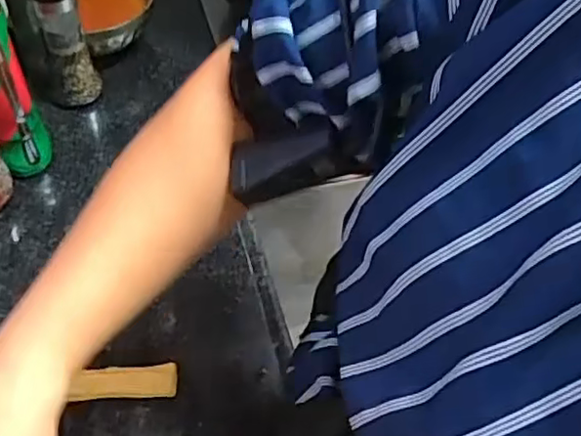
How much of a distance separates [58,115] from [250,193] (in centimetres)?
49.0

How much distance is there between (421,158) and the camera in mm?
275

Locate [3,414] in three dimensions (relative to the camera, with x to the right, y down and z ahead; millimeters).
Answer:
(-148, 101, 325)

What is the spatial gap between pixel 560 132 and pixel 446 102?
0.160 feet

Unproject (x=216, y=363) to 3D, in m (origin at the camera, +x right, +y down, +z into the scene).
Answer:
(-0.068, 0.131, 0.580)

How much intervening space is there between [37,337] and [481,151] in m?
0.241

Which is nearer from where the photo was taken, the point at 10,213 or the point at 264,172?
the point at 264,172

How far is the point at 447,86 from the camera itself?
0.849 feet

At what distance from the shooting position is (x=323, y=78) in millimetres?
321

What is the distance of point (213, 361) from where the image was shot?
0.580m

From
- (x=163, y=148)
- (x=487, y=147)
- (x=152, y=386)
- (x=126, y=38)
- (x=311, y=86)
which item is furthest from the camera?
(x=126, y=38)

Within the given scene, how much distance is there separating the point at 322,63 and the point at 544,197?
0.455 ft

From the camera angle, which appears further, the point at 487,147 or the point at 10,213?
the point at 10,213

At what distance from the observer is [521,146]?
0.774ft

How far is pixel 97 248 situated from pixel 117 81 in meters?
0.501

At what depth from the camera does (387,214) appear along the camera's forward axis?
29.4cm

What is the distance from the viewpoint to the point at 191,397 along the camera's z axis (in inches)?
21.96

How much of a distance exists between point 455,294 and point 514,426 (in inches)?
2.05

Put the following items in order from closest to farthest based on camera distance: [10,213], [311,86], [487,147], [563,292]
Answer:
1. [563,292]
2. [487,147]
3. [311,86]
4. [10,213]

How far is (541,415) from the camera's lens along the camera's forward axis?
223 mm

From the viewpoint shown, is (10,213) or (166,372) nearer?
(166,372)

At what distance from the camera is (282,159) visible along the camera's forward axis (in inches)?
13.39

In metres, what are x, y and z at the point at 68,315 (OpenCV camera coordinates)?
(-0.119, 0.052, 0.336)
